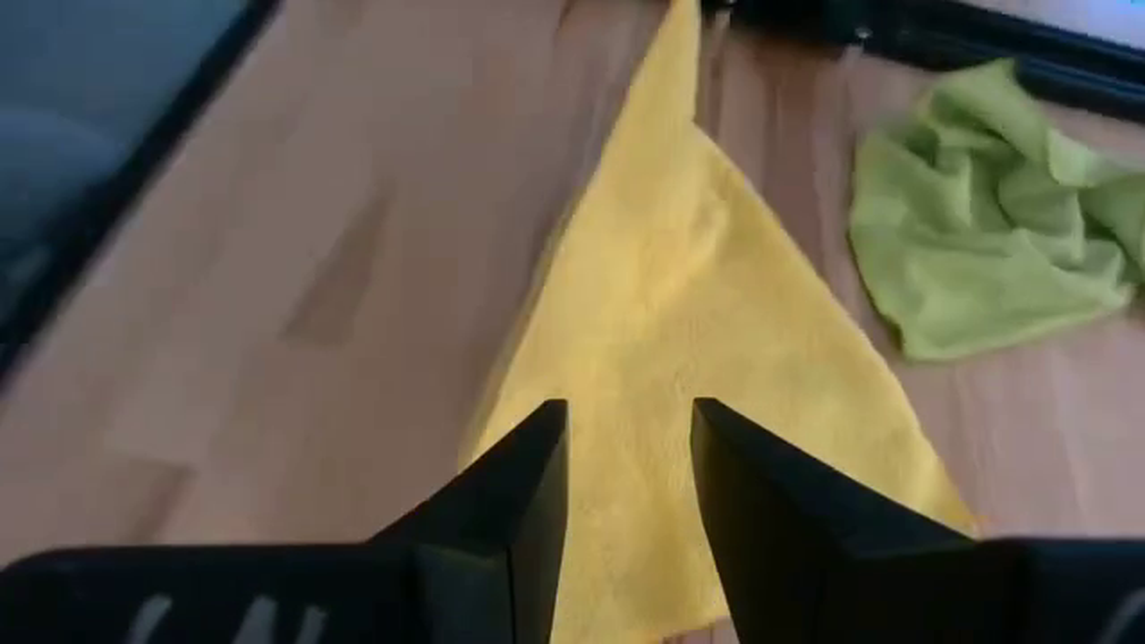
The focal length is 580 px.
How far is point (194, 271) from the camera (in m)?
0.27
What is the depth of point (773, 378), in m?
0.29
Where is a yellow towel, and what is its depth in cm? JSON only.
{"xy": [686, 312], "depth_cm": 29.7}
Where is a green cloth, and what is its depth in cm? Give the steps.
Position in the image: (999, 213)
Edge pixels: (955, 74), (1037, 335)
Span in the image = sqrt((1037 - 955)^2 + (335 - 74)^2) = 274 px
Real span ≈ 16.9 cm
Distance = focal length * real span / span in the image = 580 * 16.9 / 274 = 35.8 cm
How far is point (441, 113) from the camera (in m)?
0.33
